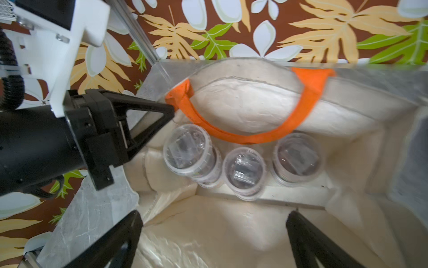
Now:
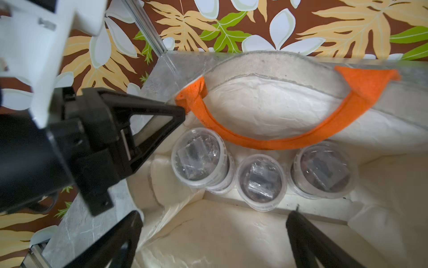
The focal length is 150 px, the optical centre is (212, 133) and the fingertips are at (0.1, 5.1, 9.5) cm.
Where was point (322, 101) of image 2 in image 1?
[287, 97]
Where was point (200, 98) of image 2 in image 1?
[186, 97]
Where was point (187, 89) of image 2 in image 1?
[175, 89]
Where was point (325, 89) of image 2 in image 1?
[288, 87]
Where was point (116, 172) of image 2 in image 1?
[116, 153]
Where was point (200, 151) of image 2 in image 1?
[189, 144]
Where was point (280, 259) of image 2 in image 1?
[265, 242]
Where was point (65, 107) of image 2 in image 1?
[74, 101]
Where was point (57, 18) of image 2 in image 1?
[70, 33]
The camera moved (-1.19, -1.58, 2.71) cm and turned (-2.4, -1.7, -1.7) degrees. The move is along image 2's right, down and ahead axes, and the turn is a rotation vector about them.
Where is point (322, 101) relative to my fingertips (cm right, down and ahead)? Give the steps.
Match in image 1: (287, 97)
Lens distortion: small
With the camera's turn undone = (287, 97) rotated by (2.4, 1.7, 1.7) degrees = (295, 92)
Parallax in x = 295 − 322 = -27 px
Pixels from centre = 295 − 212 = 83 px
Depth = (focal length × move right − pixels from centre × move ahead) ÷ parallax = (150 × (-1.19) − 83 × 2.71) ÷ (-27) = (-178.5 − 224.93) ÷ (-27) = -403.43 ÷ (-27) = 14.9 cm
Right of the camera ≈ 10.9 cm
Down from the camera ≈ -3.0 cm
From the fingertips = (right, down, depth) − fingertips = (10.9, -3.0, 14.9) − (0.1, 5.1, 9.5) = (10.8, -8.1, 5.4) cm
Would closing now pinch that exact spot? no
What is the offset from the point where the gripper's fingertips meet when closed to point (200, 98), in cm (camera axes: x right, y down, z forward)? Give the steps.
Match in image 1: (186, 97)
Lens distortion: small
With the camera's turn undone = (186, 97) rotated by (2.4, 1.7, 1.7) degrees = (191, 90)
Parallax in x = 191 − 200 = -9 px, too small to triangulate
Estimated depth ≈ 16.3 cm
Right of the camera ≈ -1.4 cm
Down from the camera ≈ -3.5 cm
From the fingertips = (right, down, depth) − fingertips = (-1.4, -3.5, 16.3) − (0.1, 5.1, 9.5) = (-1.5, -8.6, 6.8) cm
Would closing now pinch that exact spot? no
